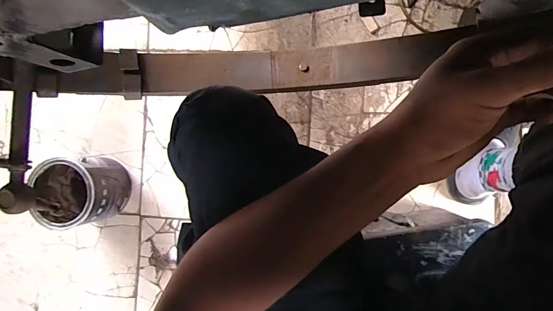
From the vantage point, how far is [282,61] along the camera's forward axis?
574mm

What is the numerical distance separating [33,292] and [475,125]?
97.5 cm

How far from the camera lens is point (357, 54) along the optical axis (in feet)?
1.854

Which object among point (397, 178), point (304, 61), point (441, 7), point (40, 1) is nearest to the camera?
point (397, 178)

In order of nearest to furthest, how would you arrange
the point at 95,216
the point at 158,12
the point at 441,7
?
the point at 158,12 < the point at 95,216 < the point at 441,7

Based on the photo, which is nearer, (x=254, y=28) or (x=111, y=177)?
(x=111, y=177)

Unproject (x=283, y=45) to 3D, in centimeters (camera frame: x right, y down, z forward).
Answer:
(1.5, -25.7, 83.3)

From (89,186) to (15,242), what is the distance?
356mm

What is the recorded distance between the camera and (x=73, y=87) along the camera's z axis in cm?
52.5

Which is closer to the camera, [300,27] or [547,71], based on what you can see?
[547,71]

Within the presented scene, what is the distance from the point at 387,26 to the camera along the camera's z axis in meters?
0.805

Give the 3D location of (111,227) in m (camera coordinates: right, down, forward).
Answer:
(-0.385, 0.167, 0.832)

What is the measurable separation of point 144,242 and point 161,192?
0.122m

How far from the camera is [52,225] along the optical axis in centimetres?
70.5

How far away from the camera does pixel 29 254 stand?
2.846 ft

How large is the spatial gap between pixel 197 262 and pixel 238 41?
64.5 centimetres

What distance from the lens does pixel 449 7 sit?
0.789 metres

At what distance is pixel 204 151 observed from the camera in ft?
1.131

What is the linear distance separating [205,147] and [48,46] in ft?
0.525

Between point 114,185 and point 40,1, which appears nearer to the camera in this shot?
point 40,1

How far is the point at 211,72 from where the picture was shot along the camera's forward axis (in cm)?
57.1

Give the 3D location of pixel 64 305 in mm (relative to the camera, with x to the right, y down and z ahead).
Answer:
(-495, 351, 835)

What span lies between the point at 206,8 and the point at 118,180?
725 mm
